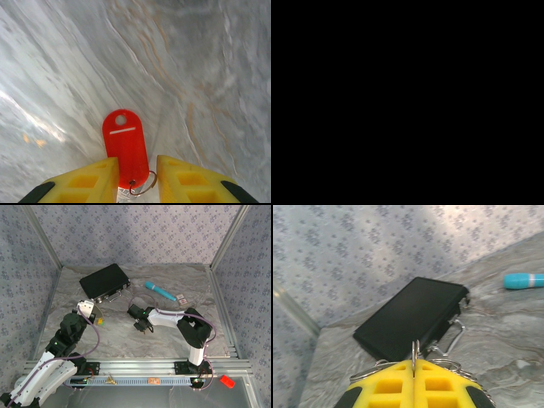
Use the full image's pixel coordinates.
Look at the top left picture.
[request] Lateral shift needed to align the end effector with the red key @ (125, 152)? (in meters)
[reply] left by 0.007 meters
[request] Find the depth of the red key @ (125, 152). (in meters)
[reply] approximately 0.093 meters
